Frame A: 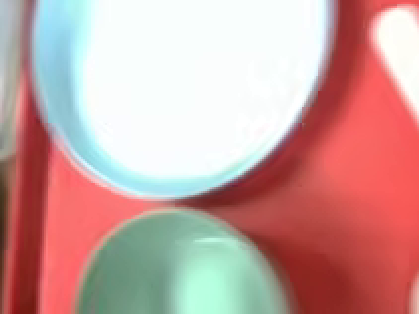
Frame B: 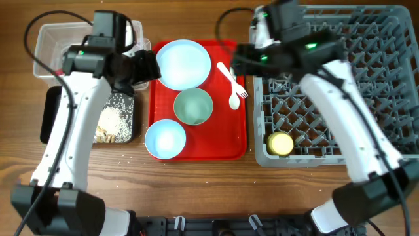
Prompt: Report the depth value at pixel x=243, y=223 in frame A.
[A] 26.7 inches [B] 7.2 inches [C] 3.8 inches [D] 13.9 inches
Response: D

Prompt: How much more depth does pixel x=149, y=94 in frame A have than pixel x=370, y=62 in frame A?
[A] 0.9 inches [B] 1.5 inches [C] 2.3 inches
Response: C

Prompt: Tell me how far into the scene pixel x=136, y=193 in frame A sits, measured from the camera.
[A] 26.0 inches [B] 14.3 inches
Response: B

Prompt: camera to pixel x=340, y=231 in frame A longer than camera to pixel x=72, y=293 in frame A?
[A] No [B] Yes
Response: A

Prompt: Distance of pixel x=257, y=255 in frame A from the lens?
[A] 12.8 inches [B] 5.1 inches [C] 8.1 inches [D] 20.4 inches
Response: A

